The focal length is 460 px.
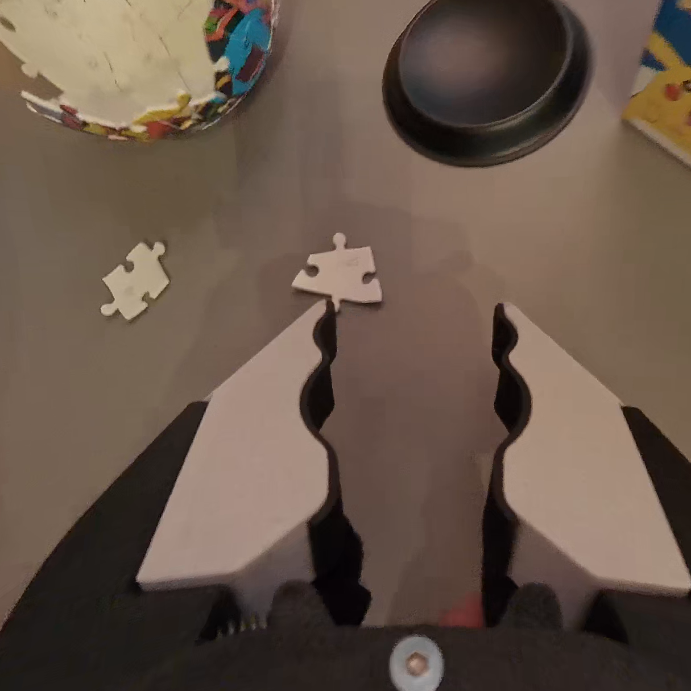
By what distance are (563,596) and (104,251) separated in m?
0.25

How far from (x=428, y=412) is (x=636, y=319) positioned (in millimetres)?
86

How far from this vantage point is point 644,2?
179 mm

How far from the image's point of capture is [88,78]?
0.22 metres

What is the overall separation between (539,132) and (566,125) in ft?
0.04

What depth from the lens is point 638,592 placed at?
2.17 inches

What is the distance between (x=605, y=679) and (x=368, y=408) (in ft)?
0.47

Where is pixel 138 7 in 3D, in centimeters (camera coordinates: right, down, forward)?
(-8.5, -14.6, 21.6)

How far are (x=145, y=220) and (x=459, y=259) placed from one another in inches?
6.20

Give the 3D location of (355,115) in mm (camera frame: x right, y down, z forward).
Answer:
(8, -108, 217)

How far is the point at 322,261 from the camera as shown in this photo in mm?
204

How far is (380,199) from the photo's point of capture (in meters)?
0.20

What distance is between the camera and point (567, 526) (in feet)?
0.21

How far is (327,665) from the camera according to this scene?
0.164 feet

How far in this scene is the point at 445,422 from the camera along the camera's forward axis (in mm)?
174

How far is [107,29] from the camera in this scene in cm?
21.8

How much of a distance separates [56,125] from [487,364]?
26.7 centimetres

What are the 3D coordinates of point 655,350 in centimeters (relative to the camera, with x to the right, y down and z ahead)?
(11.5, 0.2, 15.2)
